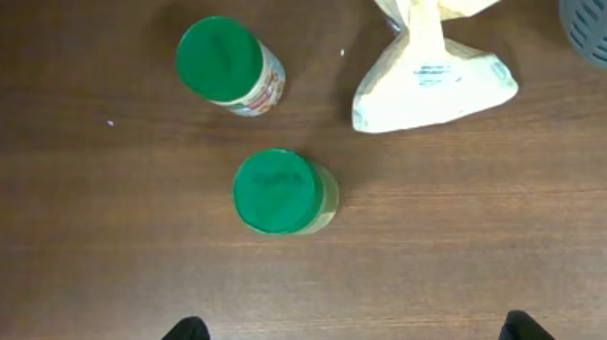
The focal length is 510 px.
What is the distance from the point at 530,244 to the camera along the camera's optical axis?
1.343ft

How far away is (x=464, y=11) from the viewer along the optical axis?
0.412m

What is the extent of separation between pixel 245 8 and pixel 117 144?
18.5 cm

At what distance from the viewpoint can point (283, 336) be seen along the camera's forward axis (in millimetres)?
468

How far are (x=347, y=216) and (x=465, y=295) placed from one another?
12.4 centimetres

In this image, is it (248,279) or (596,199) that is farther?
(248,279)

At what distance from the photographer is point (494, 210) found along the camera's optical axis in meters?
0.421

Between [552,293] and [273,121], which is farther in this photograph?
[273,121]

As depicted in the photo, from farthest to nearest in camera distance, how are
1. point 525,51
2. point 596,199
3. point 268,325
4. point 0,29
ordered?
point 0,29, point 268,325, point 525,51, point 596,199

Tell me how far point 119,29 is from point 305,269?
0.315 m

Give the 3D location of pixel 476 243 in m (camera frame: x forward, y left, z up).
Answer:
(0.423, -0.148, -0.063)

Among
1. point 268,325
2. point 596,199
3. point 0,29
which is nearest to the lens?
point 596,199

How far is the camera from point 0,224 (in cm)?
57.3

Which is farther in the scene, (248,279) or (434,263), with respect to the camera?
(248,279)

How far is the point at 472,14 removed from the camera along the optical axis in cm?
41.6

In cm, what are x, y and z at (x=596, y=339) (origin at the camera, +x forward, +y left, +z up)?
(38.5, -23.8, -13.9)

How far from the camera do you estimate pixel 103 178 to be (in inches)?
21.35

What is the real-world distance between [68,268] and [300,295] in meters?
0.239

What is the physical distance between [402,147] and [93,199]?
12.24 inches

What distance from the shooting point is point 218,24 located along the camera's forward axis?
1.396 feet

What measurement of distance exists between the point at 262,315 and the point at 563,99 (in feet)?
1.079

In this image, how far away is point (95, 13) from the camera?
0.569 metres

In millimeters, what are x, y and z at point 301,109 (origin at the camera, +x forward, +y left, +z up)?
(486, 0, 57)
